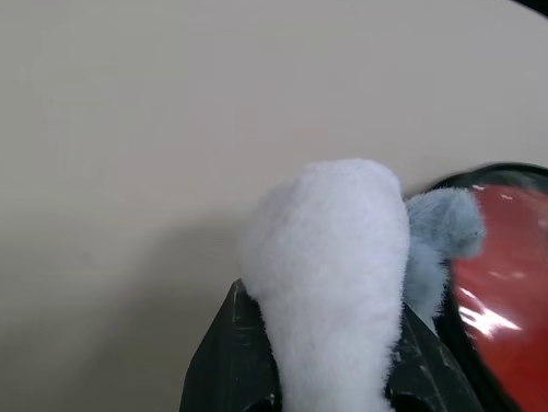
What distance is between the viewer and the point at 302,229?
0.072 meters

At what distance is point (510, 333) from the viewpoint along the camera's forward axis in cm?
14.0

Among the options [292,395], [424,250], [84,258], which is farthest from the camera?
[84,258]

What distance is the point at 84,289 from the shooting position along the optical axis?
4.66 inches

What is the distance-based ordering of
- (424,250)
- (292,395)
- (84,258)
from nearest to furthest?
(292,395), (424,250), (84,258)

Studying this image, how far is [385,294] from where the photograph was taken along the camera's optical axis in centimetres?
6.6

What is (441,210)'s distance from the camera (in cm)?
10.2

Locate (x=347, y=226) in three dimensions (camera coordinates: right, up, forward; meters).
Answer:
(0.012, -0.003, 0.070)

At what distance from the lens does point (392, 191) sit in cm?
8.2

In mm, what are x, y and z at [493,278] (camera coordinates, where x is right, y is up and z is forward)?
(79, -26, 156)

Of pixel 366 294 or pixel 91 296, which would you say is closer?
pixel 366 294

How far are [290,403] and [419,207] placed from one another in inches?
2.47

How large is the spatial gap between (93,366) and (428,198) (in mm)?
94

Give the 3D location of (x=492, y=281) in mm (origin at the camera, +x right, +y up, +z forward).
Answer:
(78, -27, 155)

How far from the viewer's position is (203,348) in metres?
0.066

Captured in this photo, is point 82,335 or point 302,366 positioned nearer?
point 302,366

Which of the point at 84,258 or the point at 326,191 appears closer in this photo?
the point at 326,191

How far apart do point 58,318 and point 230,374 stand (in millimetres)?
72

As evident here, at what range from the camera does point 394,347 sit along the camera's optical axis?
0.063 metres

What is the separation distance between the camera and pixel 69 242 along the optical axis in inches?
5.03

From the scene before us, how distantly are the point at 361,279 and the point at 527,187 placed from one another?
17.8 cm
